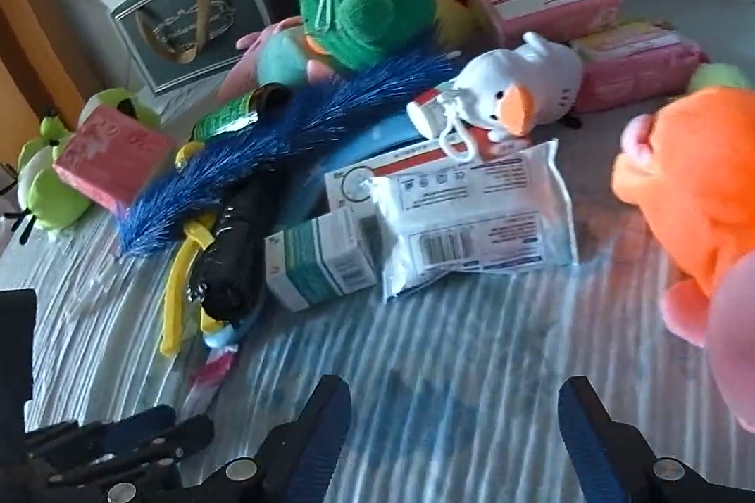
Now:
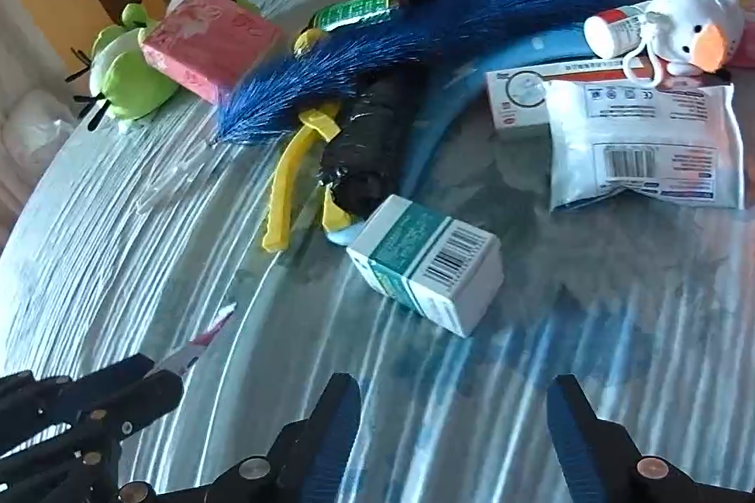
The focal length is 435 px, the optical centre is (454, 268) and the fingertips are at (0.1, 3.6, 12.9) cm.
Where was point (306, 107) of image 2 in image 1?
[188, 219]
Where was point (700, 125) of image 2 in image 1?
[518, 192]
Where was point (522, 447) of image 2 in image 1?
out of view
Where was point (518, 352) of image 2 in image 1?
[353, 433]
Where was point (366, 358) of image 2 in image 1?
[241, 445]
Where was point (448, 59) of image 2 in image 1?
[301, 161]
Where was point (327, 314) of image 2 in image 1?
[211, 410]
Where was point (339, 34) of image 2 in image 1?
[210, 146]
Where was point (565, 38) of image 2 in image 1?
[399, 124]
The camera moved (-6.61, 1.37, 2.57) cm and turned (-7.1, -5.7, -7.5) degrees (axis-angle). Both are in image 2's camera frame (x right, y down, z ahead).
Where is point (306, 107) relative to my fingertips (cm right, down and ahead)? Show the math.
In image 1: (188, 219)
Lens distortion: too large to triangulate
Estimated depth ≈ 27.1 cm
Right of the camera ≈ -10.2 cm
Down from the camera ≈ -11.1 cm
From the fingertips = (right, down, depth) − fingertips = (-10.2, -11.1, 27.1) − (0.1, 3.6, 12.9) = (-10.3, -14.7, 14.2) cm
Between the fingers? no
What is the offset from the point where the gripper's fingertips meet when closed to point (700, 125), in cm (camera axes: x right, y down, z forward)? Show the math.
In image 1: (518, 192)
Lens distortion: too large to triangulate
Estimated depth ≈ 19.4 cm
Right of the camera ≈ 13.0 cm
Down from the camera ≈ -7.6 cm
From the fingertips = (right, down, depth) − fingertips = (13.0, -7.6, 19.4) − (0.1, 3.6, 12.9) = (12.9, -11.2, 6.5) cm
Between the fingers? no
